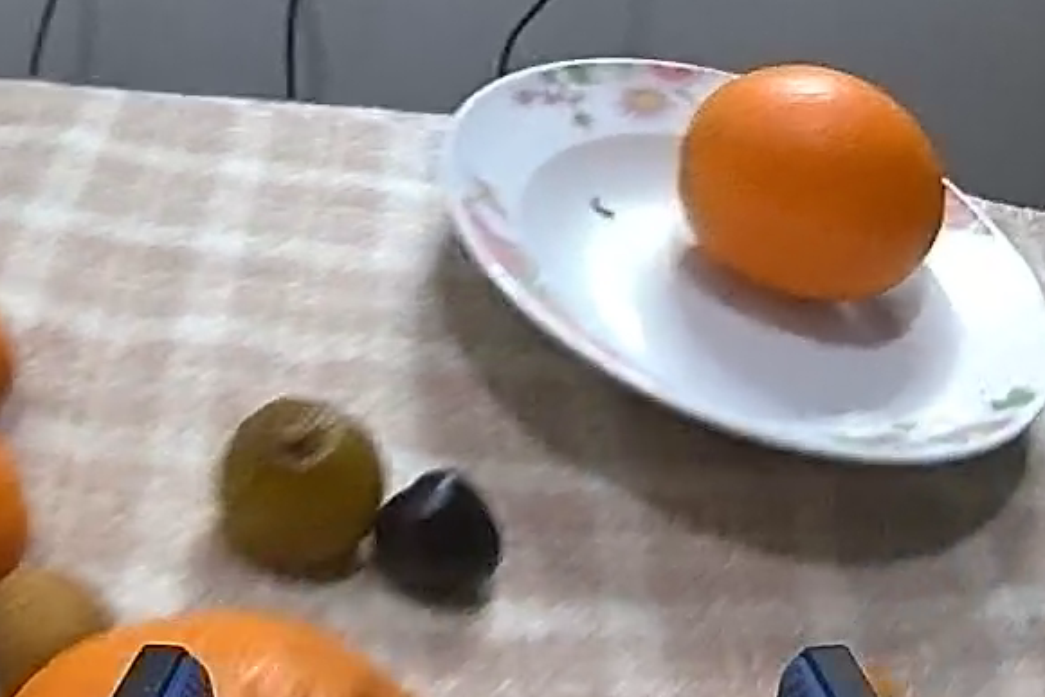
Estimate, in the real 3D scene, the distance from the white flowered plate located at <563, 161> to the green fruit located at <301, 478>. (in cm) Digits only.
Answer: 15.6
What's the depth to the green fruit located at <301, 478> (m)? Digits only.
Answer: 0.205
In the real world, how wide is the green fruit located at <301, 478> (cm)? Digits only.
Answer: 3.1
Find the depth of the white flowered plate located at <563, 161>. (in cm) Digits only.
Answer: 32.4
